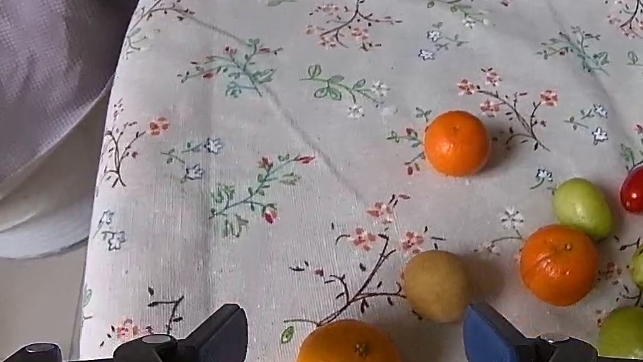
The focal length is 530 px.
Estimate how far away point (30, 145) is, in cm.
44.2
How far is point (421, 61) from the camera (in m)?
0.29
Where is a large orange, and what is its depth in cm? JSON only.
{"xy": [457, 145], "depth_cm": 22.9}
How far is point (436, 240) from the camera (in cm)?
22.5
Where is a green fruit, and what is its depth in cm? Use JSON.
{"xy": [580, 205], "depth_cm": 21.7}
